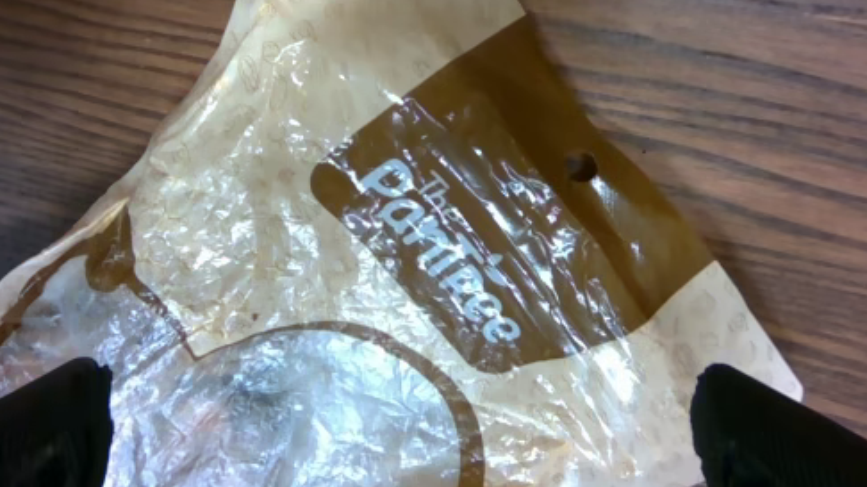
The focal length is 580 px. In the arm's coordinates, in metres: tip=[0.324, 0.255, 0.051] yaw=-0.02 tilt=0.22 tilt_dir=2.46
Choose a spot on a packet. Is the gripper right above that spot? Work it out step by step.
Packet: pixel (407, 309)
Where the gripper would land: (448, 276)
Gap right in the image ≈ -0.010 m
Gap up in the image ≈ -0.009 m
Image right, in the arm's axes = (cos(yaw), sin(yaw)) = (cos(-0.02), sin(-0.02)) = (1.000, -0.020)
Image up, in the arm's axes = (-sin(yaw), cos(yaw)) = (0.020, 1.000)
Move = gap right × image right + gap up × image up = -0.010 × (1.000, -0.020) + (-0.009) × (0.020, 1.000) = (-0.010, -0.009) m
Goal = tip + move = (0.324, 0.255) + (-0.010, -0.009) = (0.314, 0.246) m
Length of the move = √((-0.010)² + (-0.009)²) = 0.013 m
Lined up (within 0.02 m)? 0.013 < 0.02, so yes
